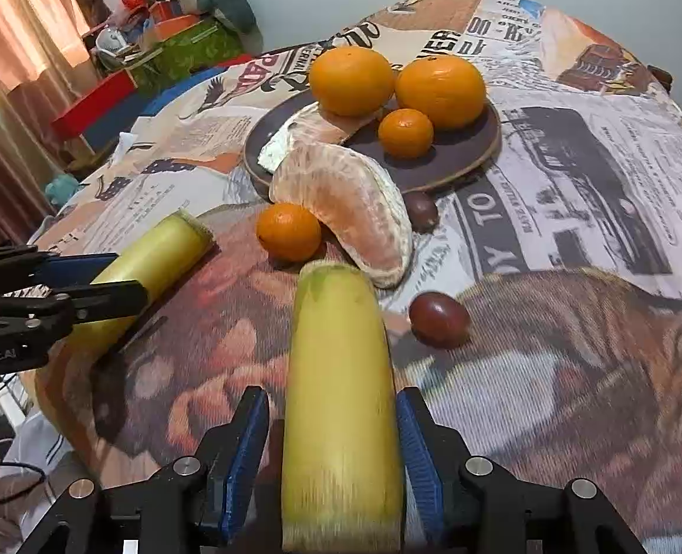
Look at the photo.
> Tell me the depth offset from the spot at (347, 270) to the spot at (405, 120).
6.9 centimeters
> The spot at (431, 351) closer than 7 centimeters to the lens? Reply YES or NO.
NO
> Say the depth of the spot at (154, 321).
18.3 centimeters
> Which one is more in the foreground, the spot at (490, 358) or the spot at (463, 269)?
The spot at (490, 358)
